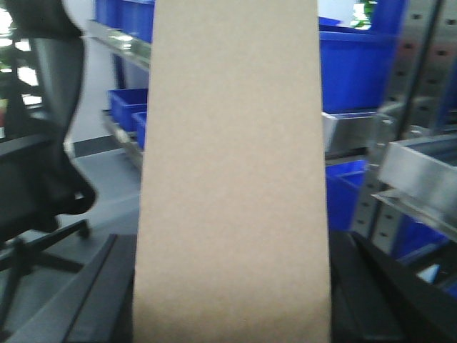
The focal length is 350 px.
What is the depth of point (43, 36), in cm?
128.5
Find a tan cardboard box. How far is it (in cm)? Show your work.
Position in the image: (231, 143)
Edges: (143, 171), (324, 171)
Span in pixels = 324 - 143 = 181 px
Physical span ≈ 4.4 cm
Distance from the camera = focal length · physical span / span in pixels = 350 · 4.4 / 181 = 8.5 cm
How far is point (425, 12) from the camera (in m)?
0.616
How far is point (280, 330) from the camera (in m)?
0.083
